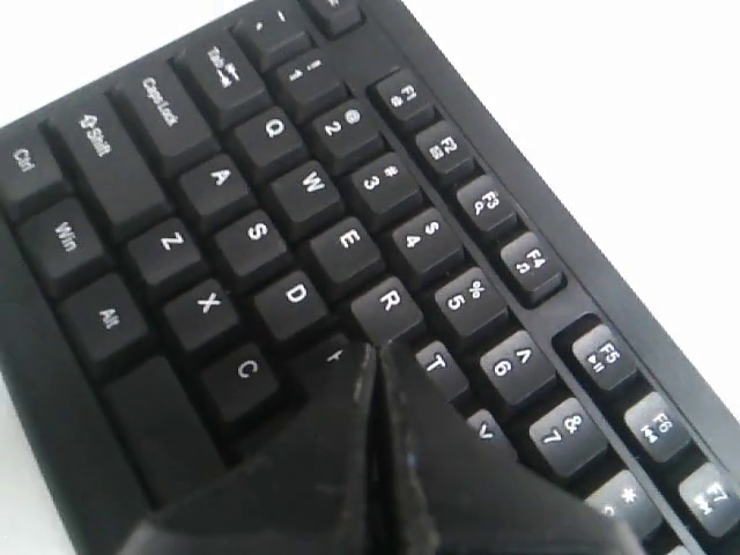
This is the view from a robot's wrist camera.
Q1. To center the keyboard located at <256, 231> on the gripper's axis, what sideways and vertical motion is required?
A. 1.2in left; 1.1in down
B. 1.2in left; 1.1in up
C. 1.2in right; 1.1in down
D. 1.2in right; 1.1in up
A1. B.

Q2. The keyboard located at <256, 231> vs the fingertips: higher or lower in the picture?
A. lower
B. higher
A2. B.

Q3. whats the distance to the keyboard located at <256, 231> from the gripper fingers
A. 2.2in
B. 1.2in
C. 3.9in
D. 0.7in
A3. A.

